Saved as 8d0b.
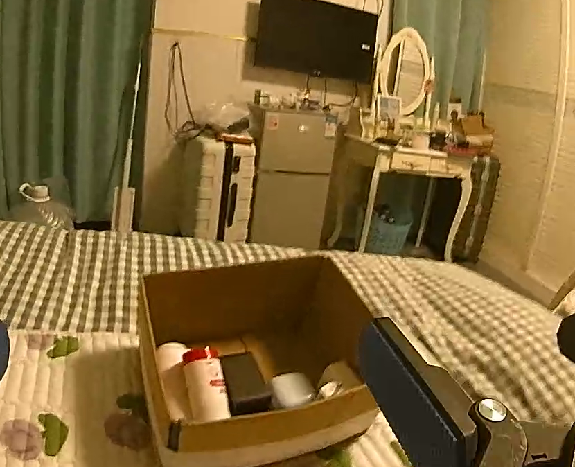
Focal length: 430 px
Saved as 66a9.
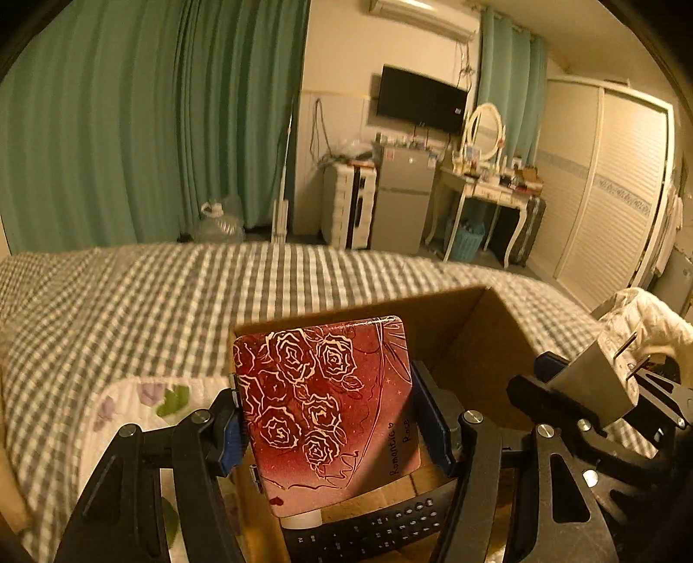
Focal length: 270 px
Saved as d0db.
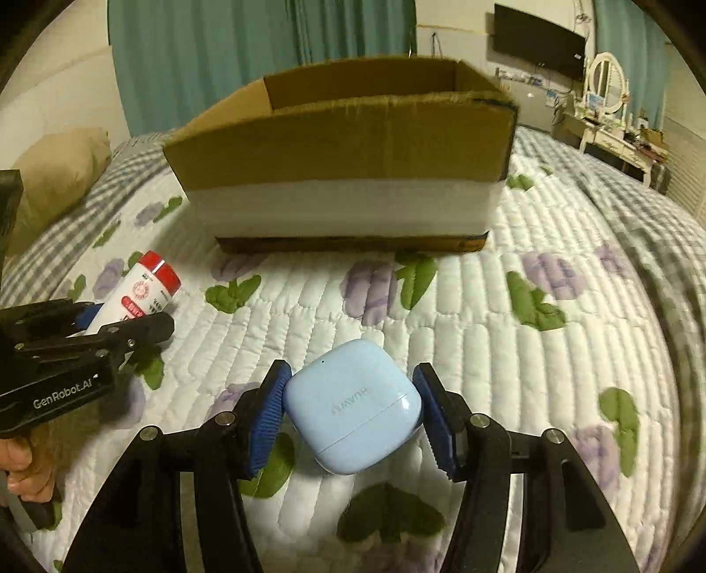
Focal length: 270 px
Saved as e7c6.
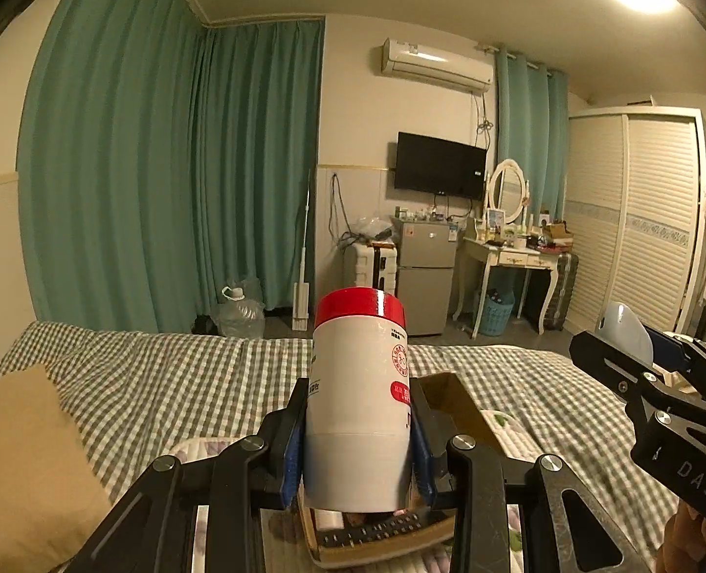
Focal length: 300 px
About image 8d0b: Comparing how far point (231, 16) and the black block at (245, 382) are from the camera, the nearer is the black block at (245, 382).
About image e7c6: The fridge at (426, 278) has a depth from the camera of 1.97 m.
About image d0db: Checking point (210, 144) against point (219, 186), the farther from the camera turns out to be point (219, 186).
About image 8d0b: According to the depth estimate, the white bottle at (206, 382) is 0.37 m from the camera.
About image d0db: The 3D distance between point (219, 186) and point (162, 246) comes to 0.12 m.
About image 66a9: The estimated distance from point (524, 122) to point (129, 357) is 2.94 m.
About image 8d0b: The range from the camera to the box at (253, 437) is 0.31 m.
